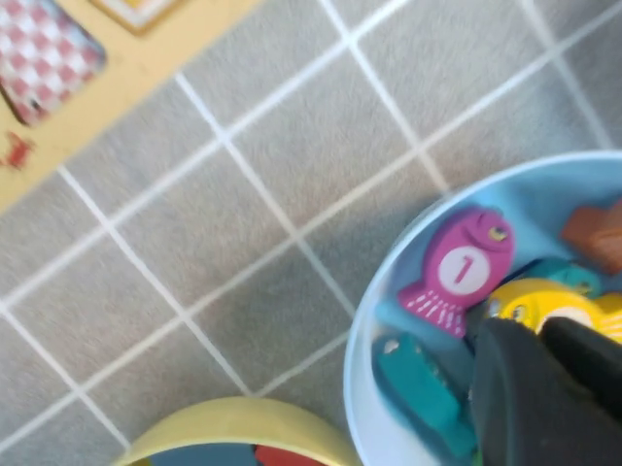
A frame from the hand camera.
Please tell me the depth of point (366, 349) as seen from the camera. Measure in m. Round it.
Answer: 0.19
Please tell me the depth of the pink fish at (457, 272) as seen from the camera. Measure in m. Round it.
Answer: 0.18
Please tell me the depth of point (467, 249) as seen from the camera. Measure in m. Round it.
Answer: 0.18
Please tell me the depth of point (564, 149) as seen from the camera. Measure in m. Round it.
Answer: 0.19
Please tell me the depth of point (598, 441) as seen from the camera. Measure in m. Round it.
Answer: 0.07
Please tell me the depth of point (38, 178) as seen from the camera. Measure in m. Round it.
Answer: 0.19
